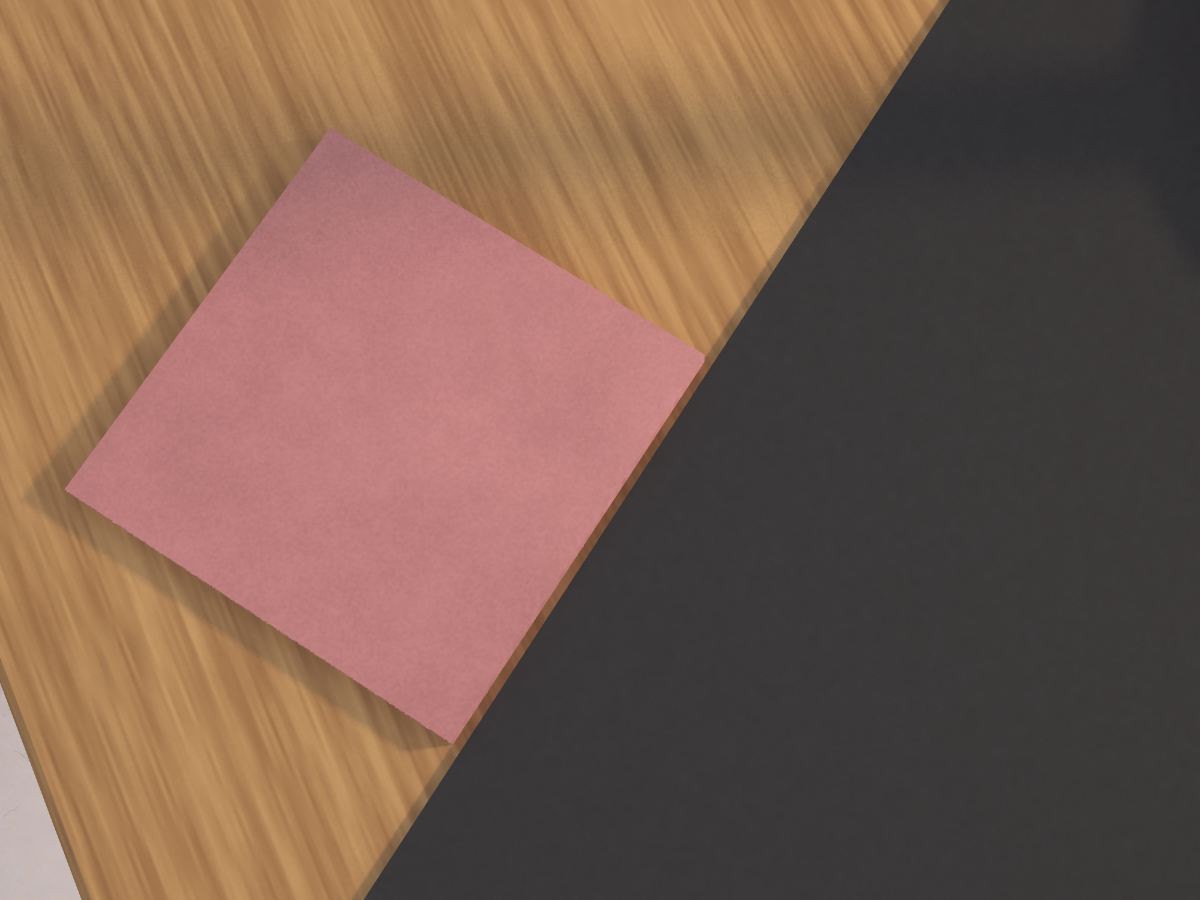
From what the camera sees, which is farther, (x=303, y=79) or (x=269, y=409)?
(x=303, y=79)

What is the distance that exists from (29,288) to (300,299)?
50 mm

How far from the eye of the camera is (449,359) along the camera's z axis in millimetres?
322

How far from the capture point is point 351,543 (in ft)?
1.031

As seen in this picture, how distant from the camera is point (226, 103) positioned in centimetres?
34.0

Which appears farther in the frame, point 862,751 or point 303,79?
point 303,79

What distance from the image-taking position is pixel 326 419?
320mm

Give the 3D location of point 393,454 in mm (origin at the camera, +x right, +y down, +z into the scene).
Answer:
(-36, 1, 318)

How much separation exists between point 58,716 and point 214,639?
0.094 feet

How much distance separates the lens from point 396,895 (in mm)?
302

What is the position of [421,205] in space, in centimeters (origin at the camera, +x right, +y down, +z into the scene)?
(-3.2, -4.4, 33.0)

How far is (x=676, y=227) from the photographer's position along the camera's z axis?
333 millimetres

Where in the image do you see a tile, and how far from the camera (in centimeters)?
(388,432), 31.9 centimeters

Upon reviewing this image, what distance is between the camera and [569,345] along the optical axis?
323 mm

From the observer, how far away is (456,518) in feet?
1.034

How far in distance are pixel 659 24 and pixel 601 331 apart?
6.3 cm

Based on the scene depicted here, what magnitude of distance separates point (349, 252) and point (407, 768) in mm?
91
